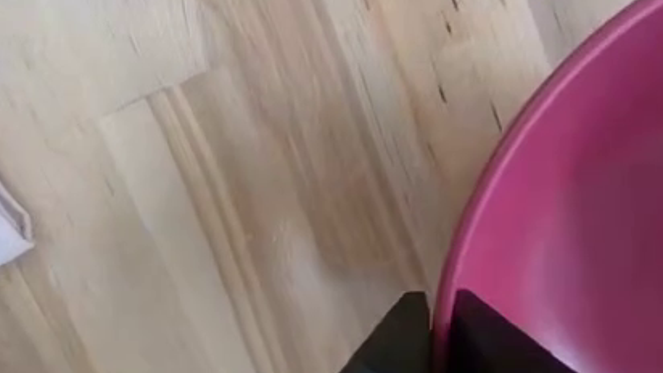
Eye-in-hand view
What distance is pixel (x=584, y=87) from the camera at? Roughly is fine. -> Maybe 10 cm.
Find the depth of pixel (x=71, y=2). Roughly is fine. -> I'd say 17 cm.
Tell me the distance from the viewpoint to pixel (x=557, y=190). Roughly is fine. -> Its depth is about 12 cm.
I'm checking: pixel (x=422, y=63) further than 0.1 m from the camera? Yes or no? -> yes
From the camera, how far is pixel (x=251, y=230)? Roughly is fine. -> That's 17 cm.
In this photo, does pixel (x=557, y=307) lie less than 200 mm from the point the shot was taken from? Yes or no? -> yes
